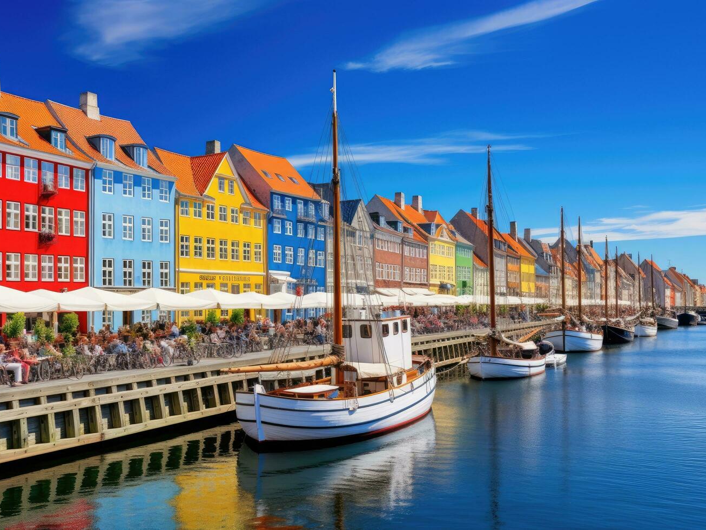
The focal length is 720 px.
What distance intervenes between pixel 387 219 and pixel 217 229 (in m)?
29.3

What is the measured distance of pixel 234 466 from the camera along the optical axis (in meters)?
20.0

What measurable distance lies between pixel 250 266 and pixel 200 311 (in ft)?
25.3

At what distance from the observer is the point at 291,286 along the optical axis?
184ft

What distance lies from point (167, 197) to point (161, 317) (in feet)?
26.8

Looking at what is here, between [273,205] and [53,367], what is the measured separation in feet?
118

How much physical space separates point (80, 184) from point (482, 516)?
32.5 m

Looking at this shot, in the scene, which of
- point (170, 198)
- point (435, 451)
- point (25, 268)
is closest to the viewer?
point (435, 451)

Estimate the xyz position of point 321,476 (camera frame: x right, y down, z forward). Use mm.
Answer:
(-853, 5635, 19111)

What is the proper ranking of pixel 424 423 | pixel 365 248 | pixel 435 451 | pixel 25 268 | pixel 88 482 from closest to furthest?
1. pixel 88 482
2. pixel 435 451
3. pixel 424 423
4. pixel 25 268
5. pixel 365 248

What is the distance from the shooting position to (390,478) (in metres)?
19.0

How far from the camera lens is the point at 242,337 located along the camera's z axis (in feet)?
101

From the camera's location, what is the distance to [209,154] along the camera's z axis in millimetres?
52589

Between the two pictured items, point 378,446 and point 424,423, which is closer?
point 378,446

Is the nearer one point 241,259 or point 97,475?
point 97,475

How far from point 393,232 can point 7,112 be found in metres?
42.6

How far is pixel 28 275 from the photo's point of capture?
3707cm

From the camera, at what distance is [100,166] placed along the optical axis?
4171 centimetres

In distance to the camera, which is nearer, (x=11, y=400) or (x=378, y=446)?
(x=11, y=400)

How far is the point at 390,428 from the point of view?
962 inches

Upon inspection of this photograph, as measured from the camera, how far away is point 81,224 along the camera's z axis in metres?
40.5

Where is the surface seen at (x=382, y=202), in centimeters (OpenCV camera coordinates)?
(317, -680, 7809)

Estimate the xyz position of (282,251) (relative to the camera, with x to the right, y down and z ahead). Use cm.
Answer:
(-560, -106, 5698)
